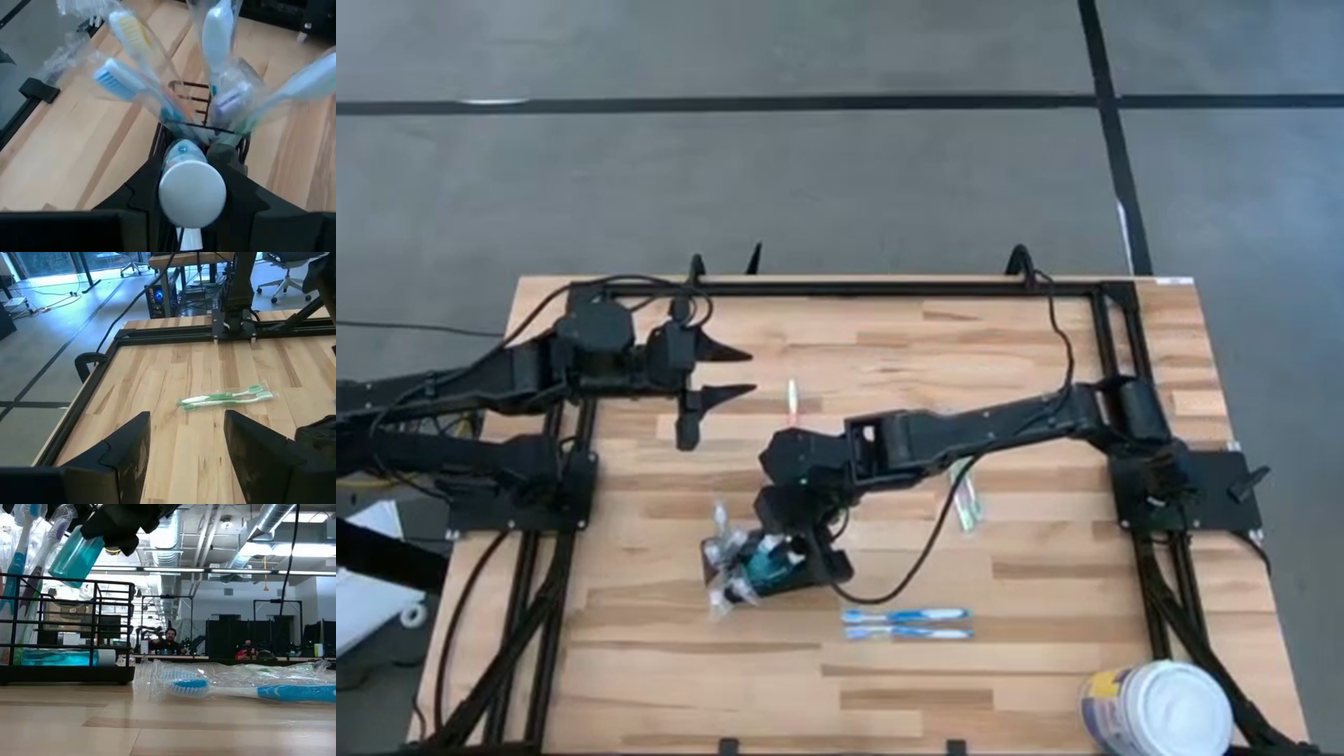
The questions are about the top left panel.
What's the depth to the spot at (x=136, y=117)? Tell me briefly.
The spot at (x=136, y=117) sits about 30.3 cm away.
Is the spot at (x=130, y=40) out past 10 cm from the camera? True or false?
true
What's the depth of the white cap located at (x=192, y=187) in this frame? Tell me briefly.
I'd say 7.4 cm.
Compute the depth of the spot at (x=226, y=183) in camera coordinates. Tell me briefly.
7.7 cm or so.
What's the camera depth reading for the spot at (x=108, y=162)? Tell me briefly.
Depth: 27.8 cm.
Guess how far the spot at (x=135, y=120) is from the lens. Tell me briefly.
Roughly 30.1 cm from the viewpoint.
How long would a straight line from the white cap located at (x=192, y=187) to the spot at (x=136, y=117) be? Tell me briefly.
Somewhere around 23.7 cm.
